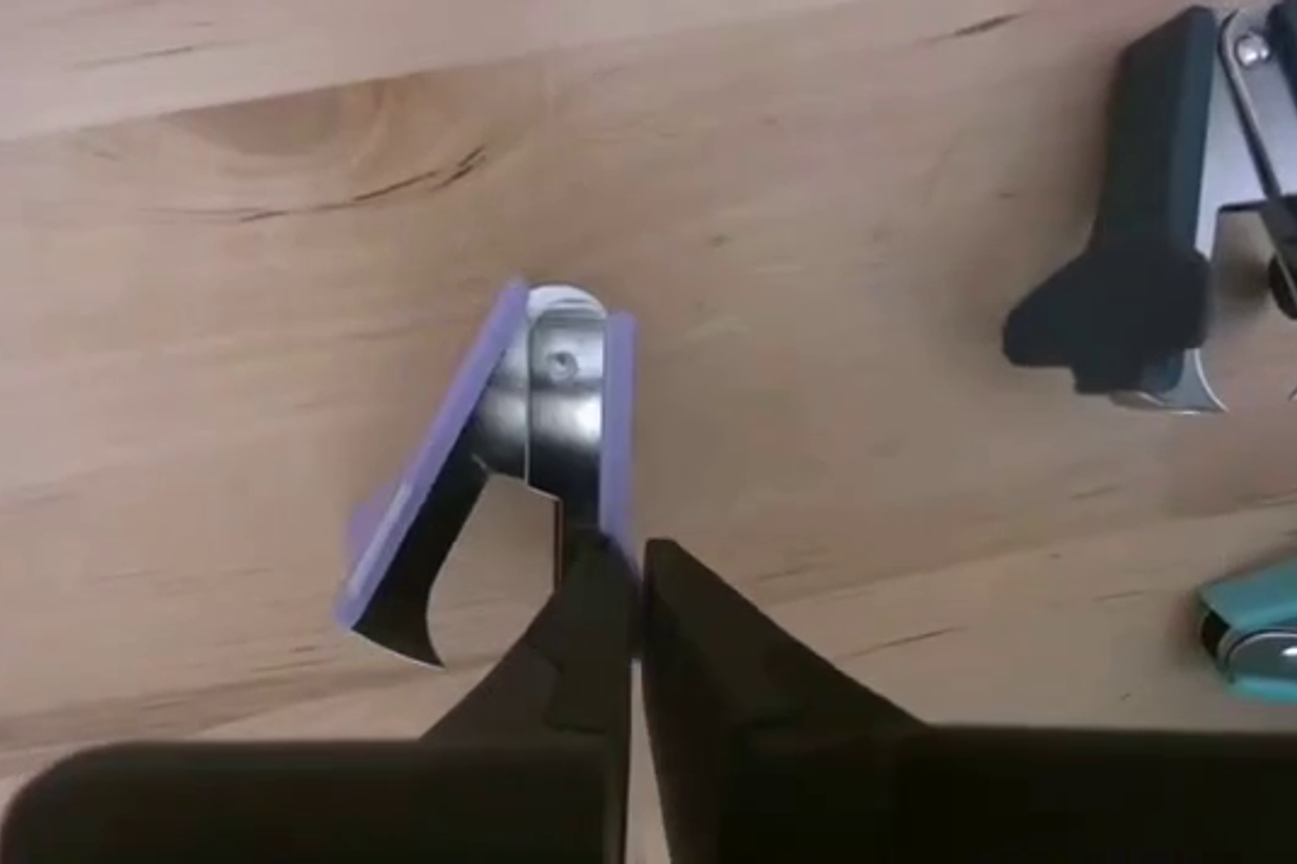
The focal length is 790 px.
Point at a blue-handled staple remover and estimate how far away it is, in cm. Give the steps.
Location: (1271, 608)
Opposite edges: (1269, 567), (1269, 698)
Size in pixels = 698 - 567 = 131 px
Physical size ≈ 2.5 cm
Distance = focal length × physical size / size in pixels = 790 × 2.5 / 131 = 15.1 cm
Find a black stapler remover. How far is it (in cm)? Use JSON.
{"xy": [1223, 136], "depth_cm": 10.4}
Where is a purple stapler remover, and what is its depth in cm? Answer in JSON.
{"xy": [533, 419], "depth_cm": 10.8}
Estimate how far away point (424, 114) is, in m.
0.104
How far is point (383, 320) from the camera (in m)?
0.112
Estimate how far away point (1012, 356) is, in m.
0.124
